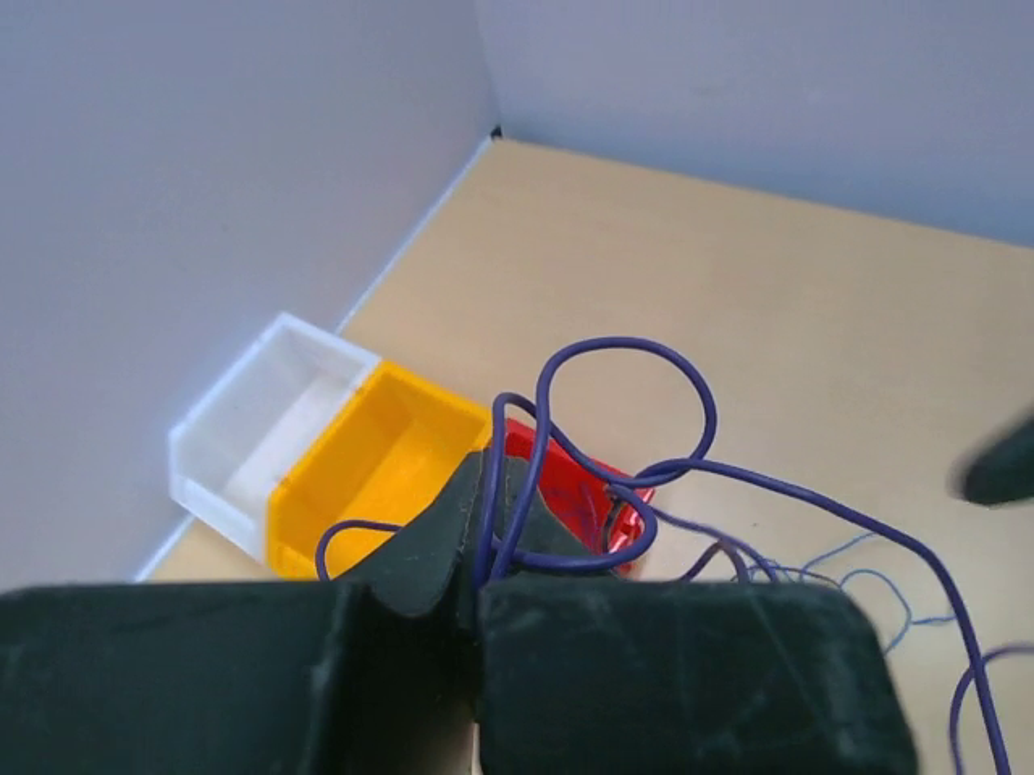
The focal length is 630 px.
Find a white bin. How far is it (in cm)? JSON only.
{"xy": [238, 443], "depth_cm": 55.0}
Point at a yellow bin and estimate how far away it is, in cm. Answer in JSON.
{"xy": [385, 456], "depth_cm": 54.4}
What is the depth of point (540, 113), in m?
0.75
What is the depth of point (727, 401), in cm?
53.2
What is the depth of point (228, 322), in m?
0.52
